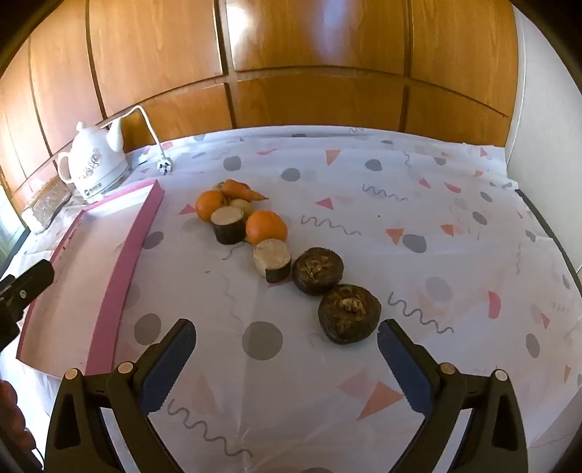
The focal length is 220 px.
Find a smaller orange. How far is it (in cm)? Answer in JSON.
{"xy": [263, 225], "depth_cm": 20.2}
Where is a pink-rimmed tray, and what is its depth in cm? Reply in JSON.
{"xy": [118, 219], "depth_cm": 28.0}
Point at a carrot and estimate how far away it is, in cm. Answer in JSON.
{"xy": [233, 189], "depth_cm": 24.6}
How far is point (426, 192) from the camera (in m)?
0.281
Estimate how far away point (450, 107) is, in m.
0.334
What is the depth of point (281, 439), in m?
0.104
